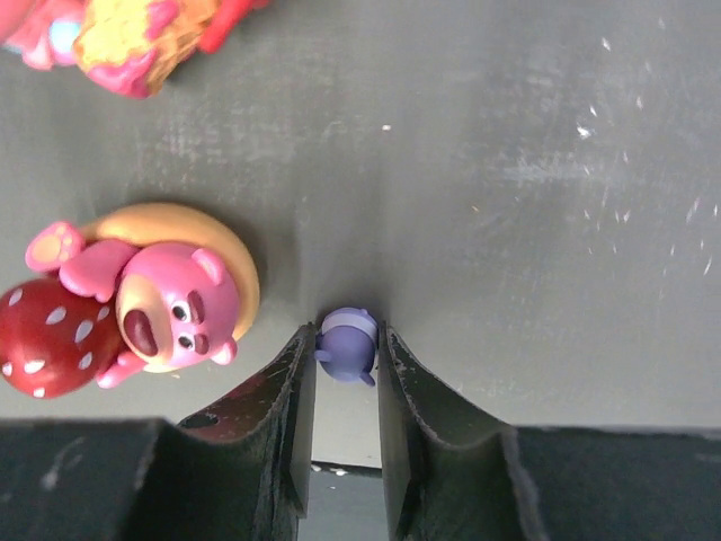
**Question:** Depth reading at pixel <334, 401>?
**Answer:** 168 mm

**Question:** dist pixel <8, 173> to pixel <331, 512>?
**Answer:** 176 mm

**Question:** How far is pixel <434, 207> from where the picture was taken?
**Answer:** 135 mm

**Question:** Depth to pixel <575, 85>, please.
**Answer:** 119 mm

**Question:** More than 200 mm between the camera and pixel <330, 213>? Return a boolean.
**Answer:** False

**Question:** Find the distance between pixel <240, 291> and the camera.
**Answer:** 132 mm

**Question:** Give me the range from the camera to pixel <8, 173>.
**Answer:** 142 mm

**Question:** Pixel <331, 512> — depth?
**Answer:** 189 mm

